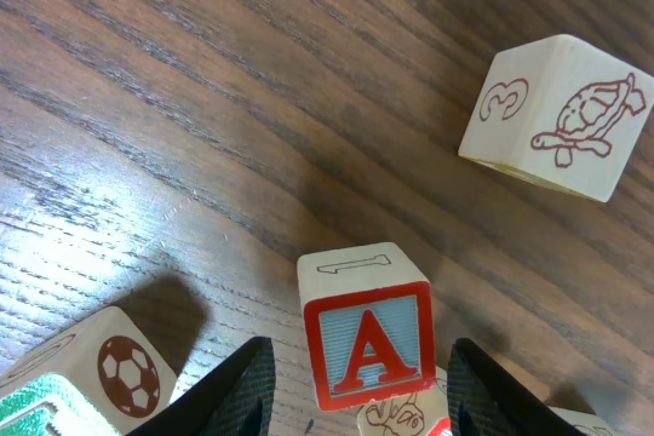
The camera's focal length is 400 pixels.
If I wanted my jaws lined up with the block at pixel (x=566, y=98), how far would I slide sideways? Approximately 0.047 m to the right.
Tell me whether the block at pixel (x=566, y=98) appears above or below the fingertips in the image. The block at pixel (x=566, y=98) appears above the fingertips in the image.
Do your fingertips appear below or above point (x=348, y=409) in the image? In the image, the fingertips are above point (x=348, y=409).
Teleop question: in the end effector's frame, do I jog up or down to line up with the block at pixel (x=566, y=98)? It's up in the gripper's frame.
